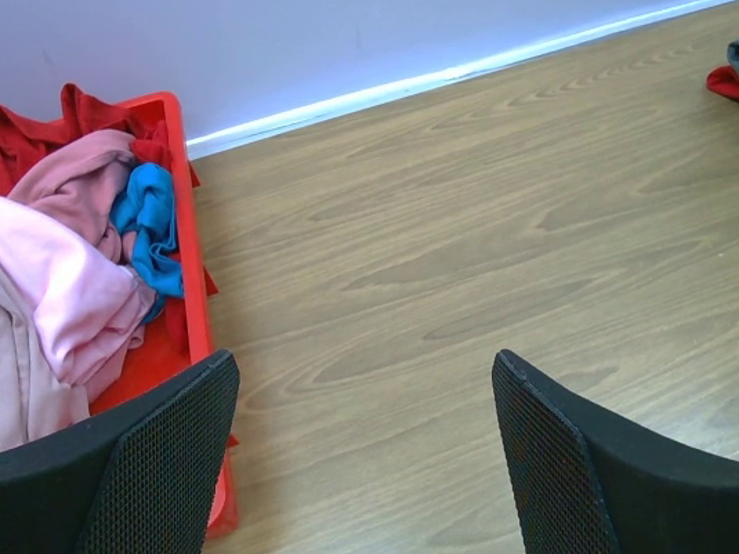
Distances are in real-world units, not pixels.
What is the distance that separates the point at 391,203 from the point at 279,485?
0.925ft

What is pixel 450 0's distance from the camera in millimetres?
597

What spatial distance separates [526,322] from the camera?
443 millimetres

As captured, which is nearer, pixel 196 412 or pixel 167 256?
pixel 196 412

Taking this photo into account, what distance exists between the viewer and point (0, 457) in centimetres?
8.1

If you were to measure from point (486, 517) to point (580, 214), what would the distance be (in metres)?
0.289

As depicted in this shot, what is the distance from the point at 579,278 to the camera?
1.514ft

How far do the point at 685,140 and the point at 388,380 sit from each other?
39.7 centimetres

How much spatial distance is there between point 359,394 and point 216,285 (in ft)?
0.581

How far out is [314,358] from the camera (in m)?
0.446

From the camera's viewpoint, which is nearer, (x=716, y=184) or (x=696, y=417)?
(x=696, y=417)

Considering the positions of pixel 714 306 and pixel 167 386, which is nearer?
pixel 167 386

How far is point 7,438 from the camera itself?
355 mm

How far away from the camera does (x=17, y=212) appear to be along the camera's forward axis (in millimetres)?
384

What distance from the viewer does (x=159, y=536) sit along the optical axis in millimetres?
99

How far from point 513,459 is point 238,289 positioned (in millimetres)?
402

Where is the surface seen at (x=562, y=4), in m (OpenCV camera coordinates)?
(0.229, -0.322, 0.640)

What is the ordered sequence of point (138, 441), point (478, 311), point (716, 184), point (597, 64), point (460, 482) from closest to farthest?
point (138, 441)
point (460, 482)
point (478, 311)
point (716, 184)
point (597, 64)

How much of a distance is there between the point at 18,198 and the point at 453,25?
0.475m

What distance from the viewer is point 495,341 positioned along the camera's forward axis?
43.6 cm

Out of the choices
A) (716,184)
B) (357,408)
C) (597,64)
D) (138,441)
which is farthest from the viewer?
(597,64)

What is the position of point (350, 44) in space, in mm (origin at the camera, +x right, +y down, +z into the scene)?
(-21, -255, 603)

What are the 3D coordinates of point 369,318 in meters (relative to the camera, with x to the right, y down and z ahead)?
(0.000, 0.036, 0.462)
